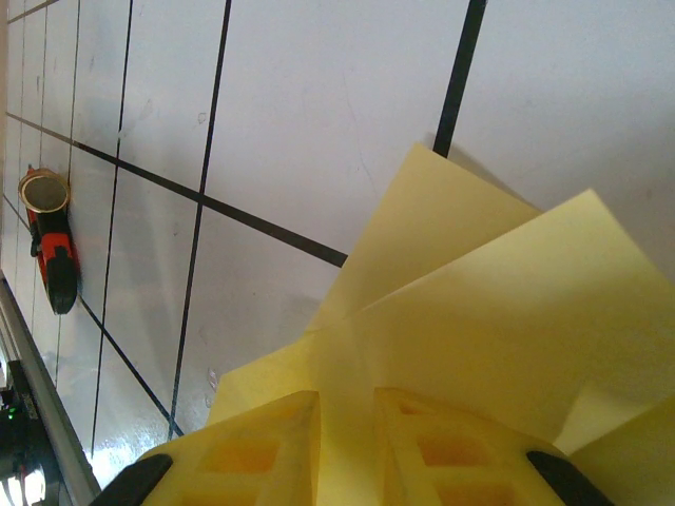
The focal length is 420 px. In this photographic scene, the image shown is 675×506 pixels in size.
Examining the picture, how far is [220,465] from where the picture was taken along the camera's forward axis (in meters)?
0.071

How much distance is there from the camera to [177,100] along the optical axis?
0.572ft

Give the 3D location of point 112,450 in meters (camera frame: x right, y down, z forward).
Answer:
(-0.132, 0.113, 0.242)

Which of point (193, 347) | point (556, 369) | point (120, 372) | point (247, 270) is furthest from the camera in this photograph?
point (120, 372)

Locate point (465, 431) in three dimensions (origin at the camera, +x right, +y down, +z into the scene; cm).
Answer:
(2.2, 2.9, 7.0)

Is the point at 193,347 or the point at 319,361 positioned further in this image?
the point at 193,347

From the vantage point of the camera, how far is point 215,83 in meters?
0.153

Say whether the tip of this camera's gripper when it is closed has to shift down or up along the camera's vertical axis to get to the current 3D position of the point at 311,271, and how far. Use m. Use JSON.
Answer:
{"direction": "up", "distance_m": 0.030}

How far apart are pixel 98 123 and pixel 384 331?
0.241 metres

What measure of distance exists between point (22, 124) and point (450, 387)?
513mm

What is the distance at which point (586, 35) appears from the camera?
0.224ft

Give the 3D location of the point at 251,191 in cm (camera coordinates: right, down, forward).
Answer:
(-2.8, -2.2, 13.7)

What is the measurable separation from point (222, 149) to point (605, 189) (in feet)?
0.400

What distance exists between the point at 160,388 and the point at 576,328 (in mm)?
179

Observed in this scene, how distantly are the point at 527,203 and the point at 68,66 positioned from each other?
0.345 metres

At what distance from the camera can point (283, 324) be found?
12.6cm

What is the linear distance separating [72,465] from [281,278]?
0.268 metres

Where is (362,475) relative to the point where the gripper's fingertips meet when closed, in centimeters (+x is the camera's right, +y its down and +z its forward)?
(0.4, 1.7, 0.5)

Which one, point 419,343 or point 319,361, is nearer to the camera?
point 419,343

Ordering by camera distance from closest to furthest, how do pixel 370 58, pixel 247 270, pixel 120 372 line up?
1. pixel 370 58
2. pixel 247 270
3. pixel 120 372

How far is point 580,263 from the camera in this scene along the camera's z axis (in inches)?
2.65

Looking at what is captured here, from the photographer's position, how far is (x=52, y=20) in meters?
0.330

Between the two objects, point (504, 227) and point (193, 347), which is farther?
point (193, 347)

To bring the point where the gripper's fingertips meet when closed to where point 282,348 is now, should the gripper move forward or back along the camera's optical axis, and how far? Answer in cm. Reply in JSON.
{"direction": "forward", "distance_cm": 3.2}

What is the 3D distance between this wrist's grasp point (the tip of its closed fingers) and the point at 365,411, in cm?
0.6

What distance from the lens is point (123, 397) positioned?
0.742ft

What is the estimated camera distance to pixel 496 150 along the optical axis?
0.079m
